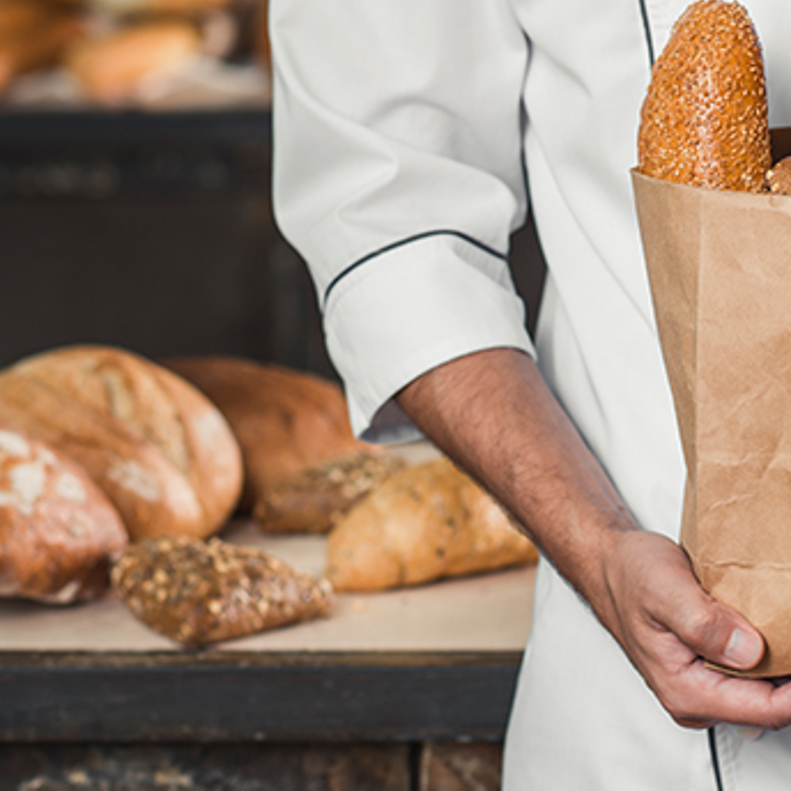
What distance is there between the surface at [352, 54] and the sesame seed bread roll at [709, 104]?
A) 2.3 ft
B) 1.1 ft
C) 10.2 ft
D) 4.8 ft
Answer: B
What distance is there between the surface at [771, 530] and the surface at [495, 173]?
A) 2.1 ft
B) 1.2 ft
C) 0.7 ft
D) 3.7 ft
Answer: B
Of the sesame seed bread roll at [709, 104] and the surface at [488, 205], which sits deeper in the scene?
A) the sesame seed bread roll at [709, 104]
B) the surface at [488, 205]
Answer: B
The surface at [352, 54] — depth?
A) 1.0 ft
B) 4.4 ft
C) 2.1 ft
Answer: B
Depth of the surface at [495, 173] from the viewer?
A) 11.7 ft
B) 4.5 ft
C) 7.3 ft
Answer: B
